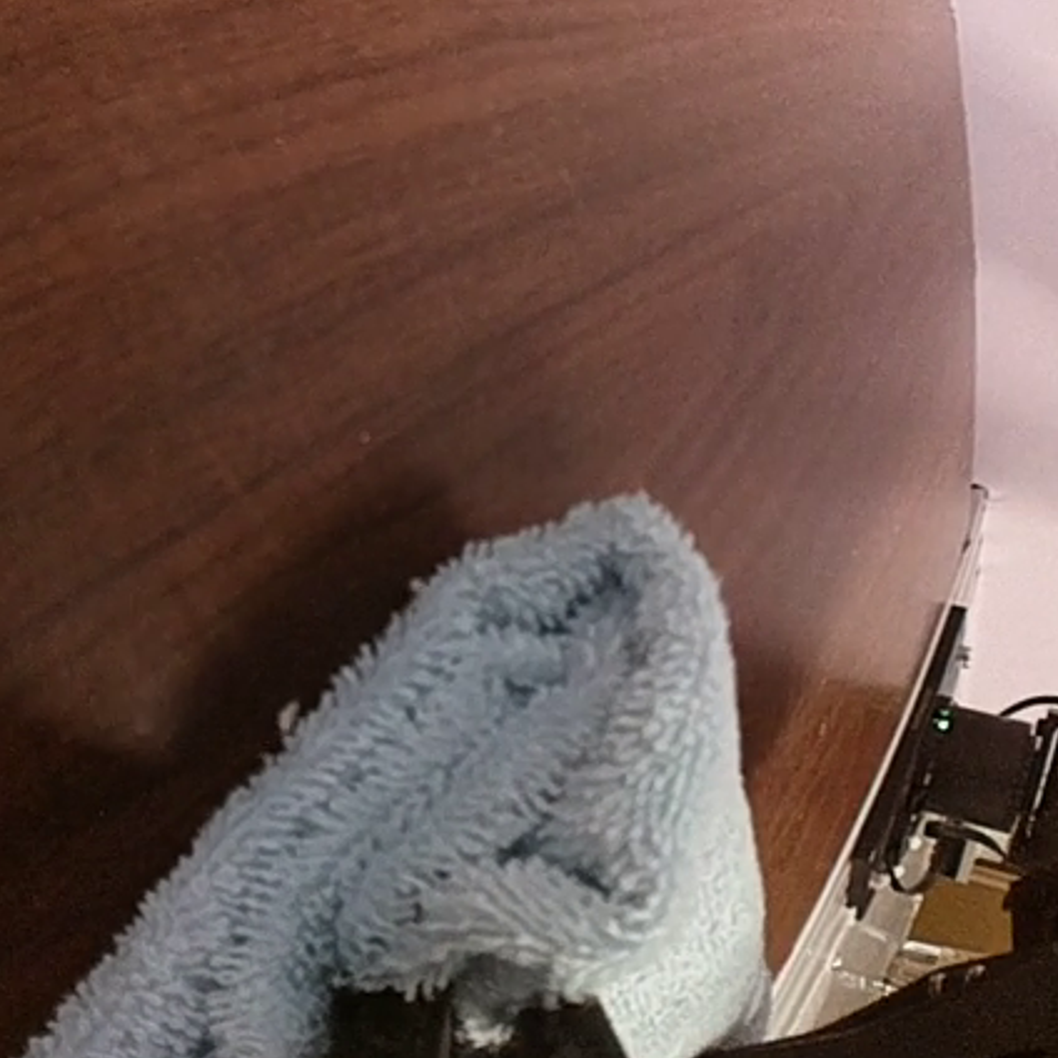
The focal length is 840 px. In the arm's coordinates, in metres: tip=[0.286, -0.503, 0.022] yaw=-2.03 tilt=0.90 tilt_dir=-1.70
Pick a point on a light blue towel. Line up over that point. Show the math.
Light blue towel: pixel (507, 809)
Where the gripper would land: (396, 912)
Gap right in the image ≈ -0.007 m (as if seen from straight overhead; perspective puts the point's pixel right of the landing spot)
Gap up in the image ≈ 0.028 m
Image right, in the arm's axes = (cos(yaw), sin(yaw)) = (cos(-2.03), sin(-2.03)) = (-0.443, -0.896)
Image up, in the arm's axes = (-sin(yaw), cos(yaw)) = (0.896, -0.443)
Move = gap right * image right + gap up * image up = -0.007 * (-0.443, -0.896) + 0.028 * (0.896, -0.443) = (0.028, -0.006) m
Target = tip + move = (0.286, -0.503) + (0.028, -0.006) = (0.314, -0.509) m
Distance to move = sqrt(0.028^2 + (-0.006)^2) = 0.029 m
Lined up already (within 0.02 m)? 0.029 >= 0.02, so no
